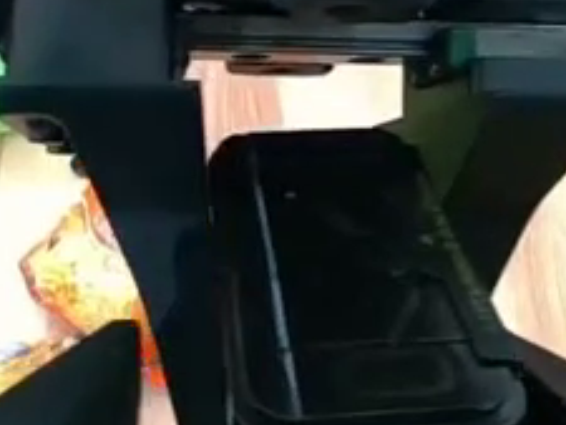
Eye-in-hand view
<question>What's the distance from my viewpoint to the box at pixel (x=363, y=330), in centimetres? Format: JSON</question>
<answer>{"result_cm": 9.3}</answer>
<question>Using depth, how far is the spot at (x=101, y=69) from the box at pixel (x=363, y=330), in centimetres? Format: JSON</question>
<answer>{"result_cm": 4.9}</answer>
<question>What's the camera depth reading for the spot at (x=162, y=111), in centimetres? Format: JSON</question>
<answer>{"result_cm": 11.0}</answer>
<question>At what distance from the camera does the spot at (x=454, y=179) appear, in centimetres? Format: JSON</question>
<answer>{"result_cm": 12.7}</answer>
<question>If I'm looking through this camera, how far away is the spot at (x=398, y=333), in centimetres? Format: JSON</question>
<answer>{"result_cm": 9.3}</answer>
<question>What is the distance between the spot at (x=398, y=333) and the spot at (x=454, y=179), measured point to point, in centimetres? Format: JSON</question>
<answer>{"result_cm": 4.0}</answer>
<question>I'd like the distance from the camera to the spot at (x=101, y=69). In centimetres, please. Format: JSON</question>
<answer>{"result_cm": 10.7}</answer>
